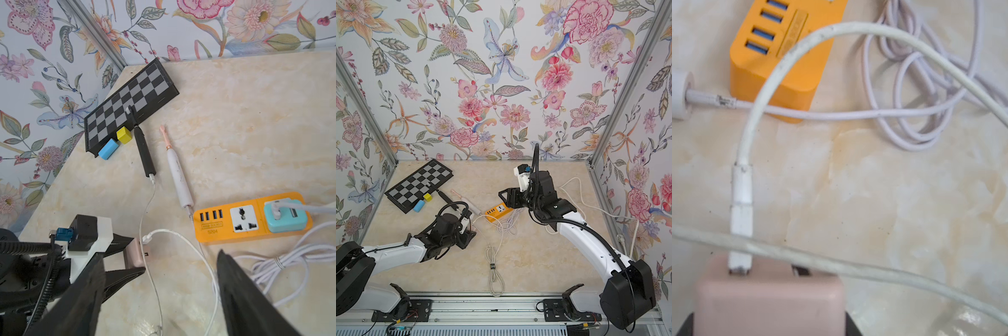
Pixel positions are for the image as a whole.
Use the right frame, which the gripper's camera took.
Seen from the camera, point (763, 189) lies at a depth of 14.7 cm.
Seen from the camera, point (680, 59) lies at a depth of 15.5 cm.
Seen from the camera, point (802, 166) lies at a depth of 15.9 cm.
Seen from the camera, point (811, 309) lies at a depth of 6.8 cm.
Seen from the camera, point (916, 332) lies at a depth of 15.1 cm.
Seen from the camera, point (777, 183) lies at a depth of 15.1 cm.
